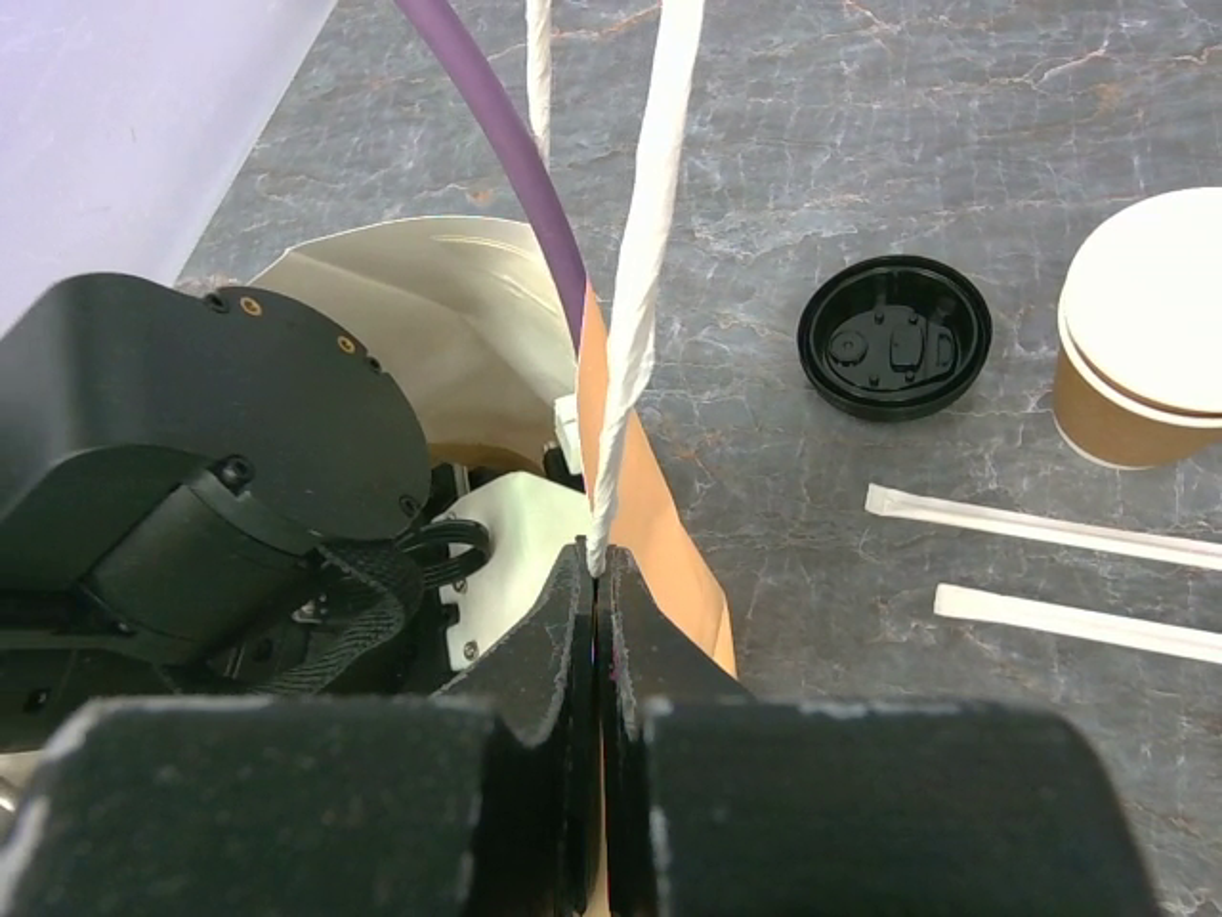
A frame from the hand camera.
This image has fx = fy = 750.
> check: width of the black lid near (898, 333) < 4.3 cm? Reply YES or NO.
NO
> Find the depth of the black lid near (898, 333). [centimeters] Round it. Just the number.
39
